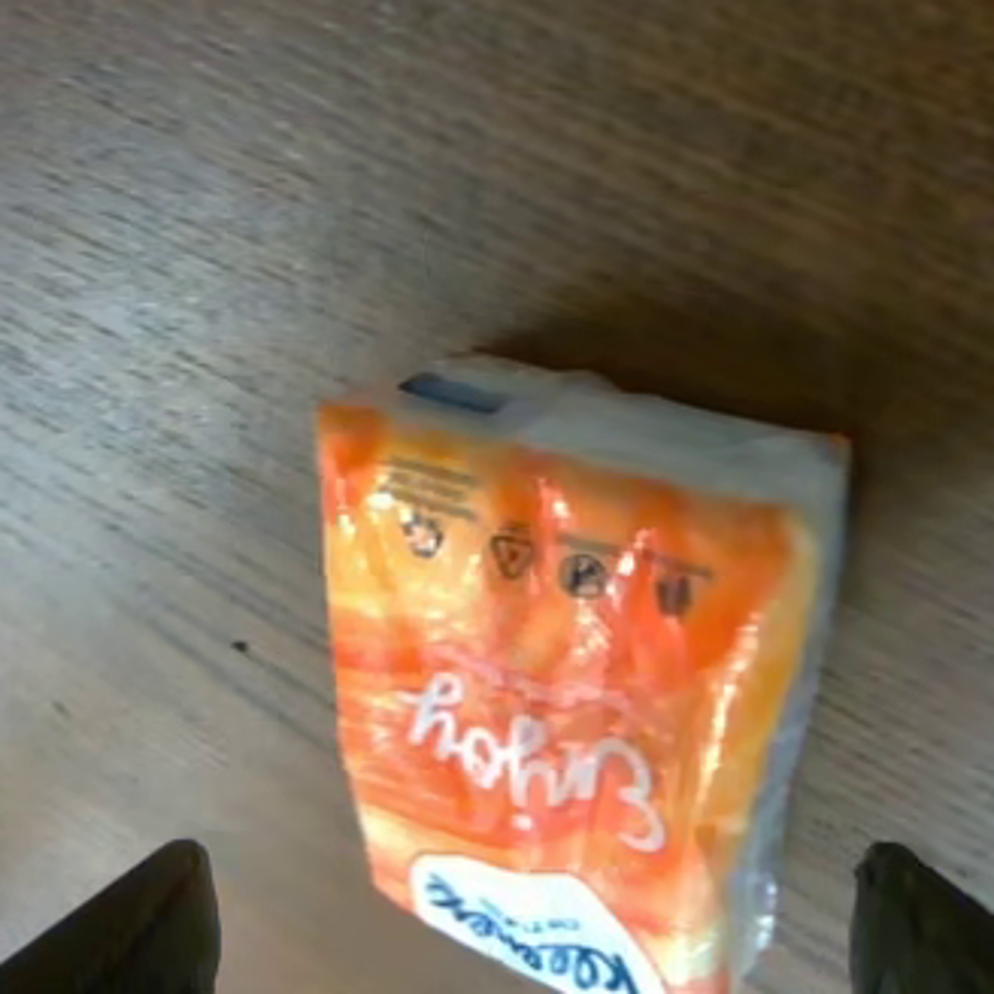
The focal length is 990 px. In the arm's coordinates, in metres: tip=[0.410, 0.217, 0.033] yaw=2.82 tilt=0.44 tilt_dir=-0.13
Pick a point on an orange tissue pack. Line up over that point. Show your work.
Orange tissue pack: pixel (577, 707)
Going straight down, the gripper lands at: (555, 836)
Offset right in the image ≈ 0.001 m
Offset up in the image ≈ 0.016 m
Image right, in the arm's axes = (cos(yaw), sin(yaw)) = (cos(2.82), sin(2.82)) = (-0.949, 0.316)
Image up, in the arm's axes = (-sin(yaw), cos(yaw)) = (-0.316, -0.949)
Move = offset right × image right + offset up × image up = 0.001 × (-0.949, 0.316) + 0.016 × (-0.316, -0.949) = (-0.006, -0.015) m
New position = tip + move = (0.410, 0.217) + (-0.006, -0.015) = (0.404, 0.202) m
Length of the move = √((-0.006)² + (-0.015)²) = 0.016 m
Lined up to begin with (within 0.02 m)? 0.016 < 0.02, so yes
